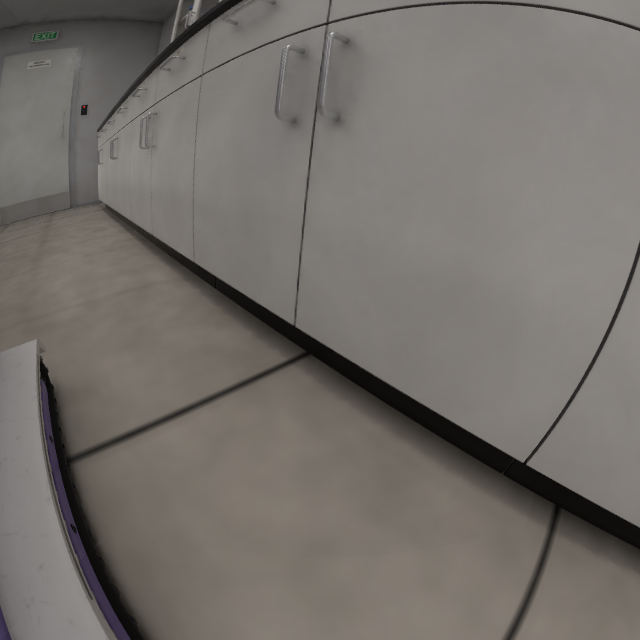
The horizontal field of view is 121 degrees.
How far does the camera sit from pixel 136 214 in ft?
4.034

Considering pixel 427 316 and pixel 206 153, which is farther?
pixel 206 153

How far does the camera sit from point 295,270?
20.46 inches

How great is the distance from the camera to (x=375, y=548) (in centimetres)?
30.2

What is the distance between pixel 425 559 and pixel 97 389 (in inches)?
24.49

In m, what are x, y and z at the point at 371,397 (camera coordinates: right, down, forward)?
(0.100, 0.150, 0.566)

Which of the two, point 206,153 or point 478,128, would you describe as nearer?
point 478,128

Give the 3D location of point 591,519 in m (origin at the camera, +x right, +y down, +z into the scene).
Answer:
(0.458, 0.337, 0.279)

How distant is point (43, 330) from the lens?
1.933ft

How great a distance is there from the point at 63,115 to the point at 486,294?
13.664ft

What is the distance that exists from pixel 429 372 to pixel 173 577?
42.1cm

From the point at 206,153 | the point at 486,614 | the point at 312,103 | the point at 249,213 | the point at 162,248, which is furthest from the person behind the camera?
the point at 162,248

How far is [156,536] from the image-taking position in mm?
272

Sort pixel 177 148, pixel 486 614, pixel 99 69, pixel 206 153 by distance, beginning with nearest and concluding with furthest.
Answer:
1. pixel 486 614
2. pixel 206 153
3. pixel 177 148
4. pixel 99 69

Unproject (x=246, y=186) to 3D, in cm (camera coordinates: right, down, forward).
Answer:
(-14.7, -26.7, 55.3)

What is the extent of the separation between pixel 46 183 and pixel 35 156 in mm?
377

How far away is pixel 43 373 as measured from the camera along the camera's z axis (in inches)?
16.21

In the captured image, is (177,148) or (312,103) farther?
(177,148)

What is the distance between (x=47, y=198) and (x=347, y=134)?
12.891ft

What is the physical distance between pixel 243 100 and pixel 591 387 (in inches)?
28.98

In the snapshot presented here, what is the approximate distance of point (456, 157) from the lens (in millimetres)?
279

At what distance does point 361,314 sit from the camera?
0.444 metres

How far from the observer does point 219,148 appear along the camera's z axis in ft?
1.927
